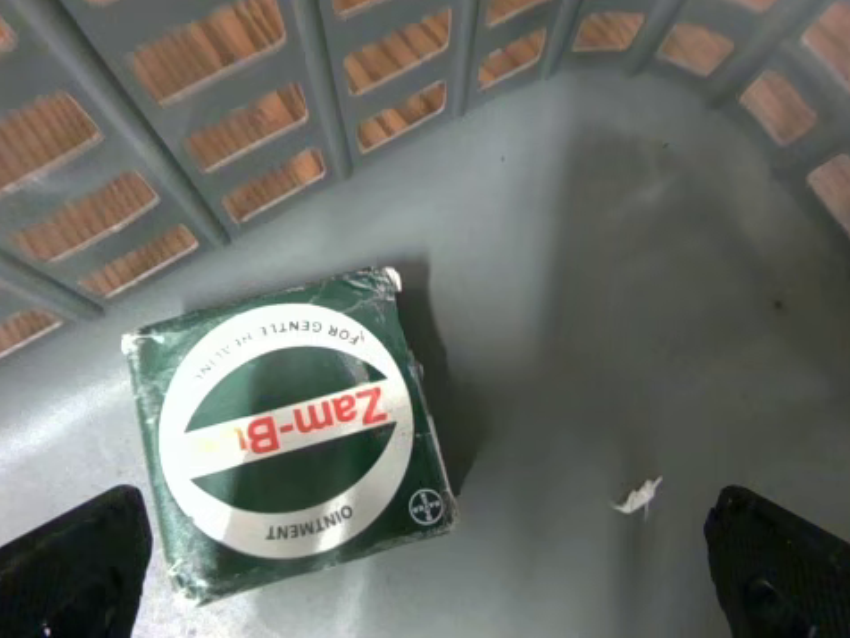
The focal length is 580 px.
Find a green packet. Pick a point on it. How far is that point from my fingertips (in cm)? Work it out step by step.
Where the fingertips would meet: at (418, 522), depth ~ 9.5 cm
Green packet: at (299, 478), depth ~ 12.7 cm
Ahead = object depth - fingertip depth = 12.7 - 9.5 = 3.2 cm
Right of the fingertips ~ -2.7 cm
Down from the fingertips ~ 0.2 cm
Total distance = sqrt(ahead**2 + right**2 + down**2) = sqrt(3.2**2 + (-2.7)**2 + 0.2**2) = 4.2 cm
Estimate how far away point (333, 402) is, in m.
0.131
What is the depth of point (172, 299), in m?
0.147
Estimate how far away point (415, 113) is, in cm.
14.9
